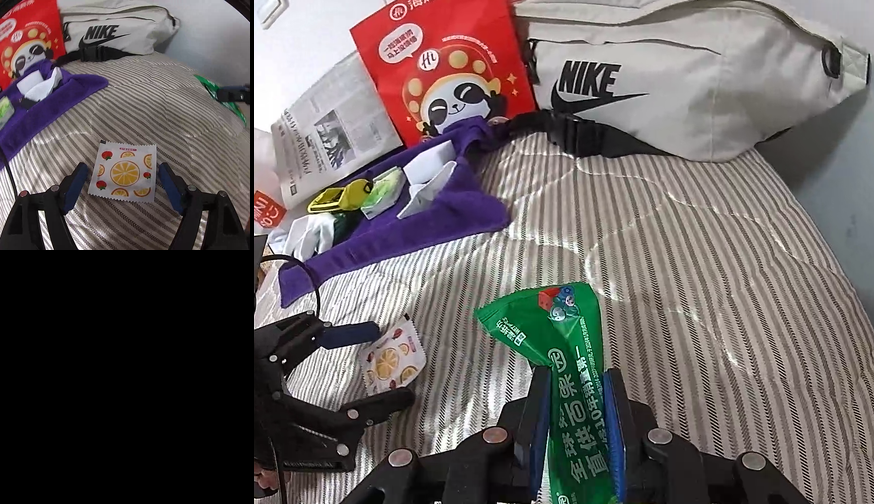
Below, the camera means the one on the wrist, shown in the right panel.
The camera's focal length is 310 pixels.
What depth does the camera see the red panda paper bag at pixel [451, 55] at? Roughly is fine.

Depth: 344 mm.

Camera distance of pixel [548, 440]? Roughly is fine.

Approximately 97 mm.

Estimate how far from the lens the sachet at pixel [393, 360] is. Roughly is fine.

205 mm.

does the green wet-wipe packet at pixel [572, 393] exceed 200 mm in distance from the camera
Write 1 for yes and 0 for no.

0

